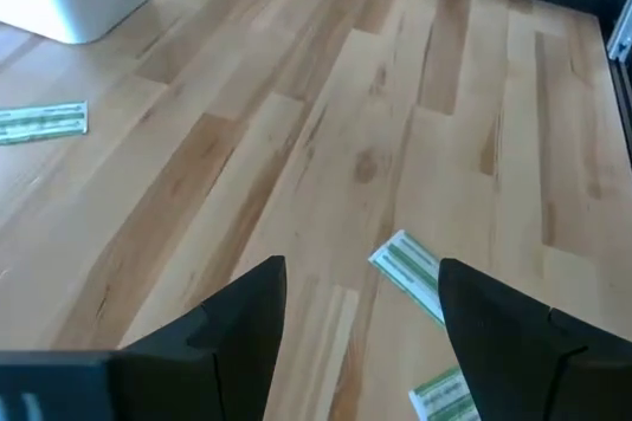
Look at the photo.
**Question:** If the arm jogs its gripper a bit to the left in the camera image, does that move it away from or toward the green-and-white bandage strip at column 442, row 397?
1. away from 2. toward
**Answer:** 1

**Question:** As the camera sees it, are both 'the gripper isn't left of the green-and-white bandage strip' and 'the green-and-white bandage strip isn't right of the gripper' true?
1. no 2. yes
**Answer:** 1

